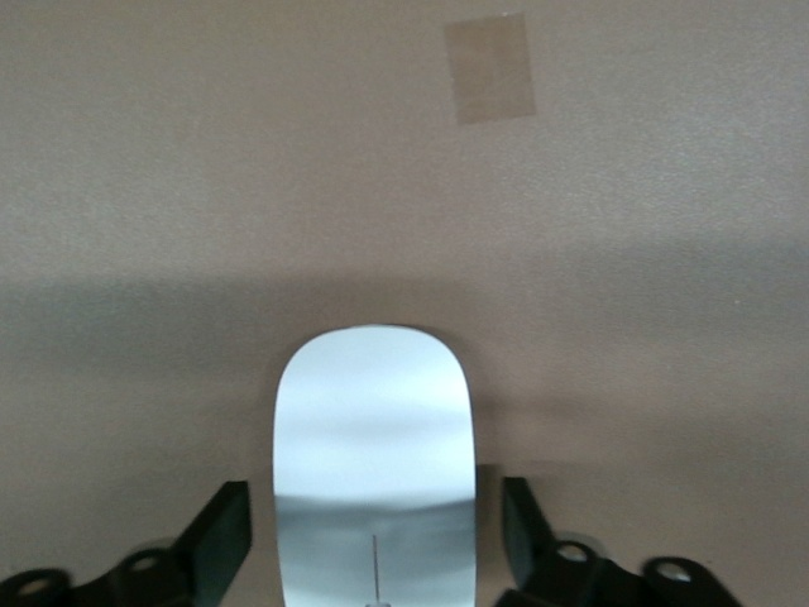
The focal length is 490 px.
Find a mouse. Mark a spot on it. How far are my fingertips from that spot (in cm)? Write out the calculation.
Where the fingertips would meet: pixel (377, 494), depth ≈ 16.4 cm
Mouse: pixel (374, 431), depth ≈ 14.3 cm
Forward = object depth − fingertip depth = 14.3 − 16.4 = -2.1 cm
Right of the fingertips ≈ 0.1 cm
Down from the fingertips ≈ -2.7 cm
Total distance = √(forward² + right² + down²) = √((-2.1)² + 0.1² + (-2.7)²) = 3.4 cm
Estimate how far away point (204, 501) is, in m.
0.160
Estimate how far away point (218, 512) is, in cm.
13.2
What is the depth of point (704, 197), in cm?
14.7
